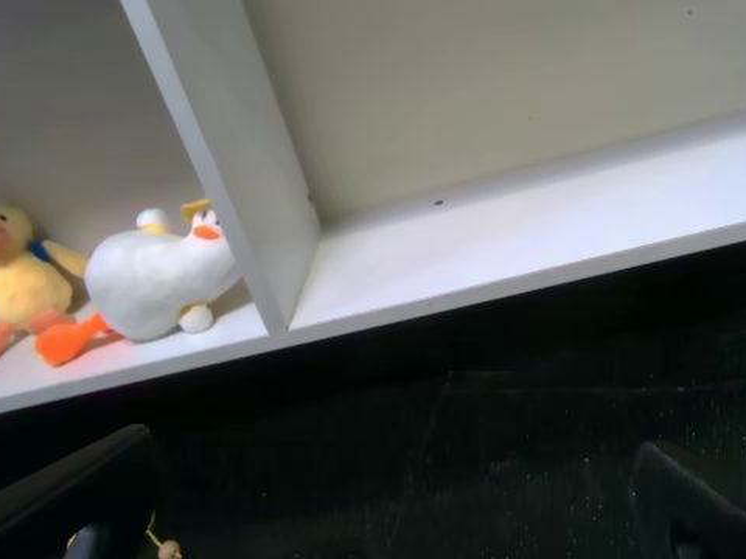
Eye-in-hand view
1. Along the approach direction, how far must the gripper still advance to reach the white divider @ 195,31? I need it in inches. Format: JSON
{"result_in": 9.9}
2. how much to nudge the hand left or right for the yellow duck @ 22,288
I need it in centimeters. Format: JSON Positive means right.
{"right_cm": -31.5}
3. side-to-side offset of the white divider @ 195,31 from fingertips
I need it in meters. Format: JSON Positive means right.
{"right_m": -0.124}
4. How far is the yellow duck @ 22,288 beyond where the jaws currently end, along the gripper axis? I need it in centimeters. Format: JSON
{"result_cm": 28.2}
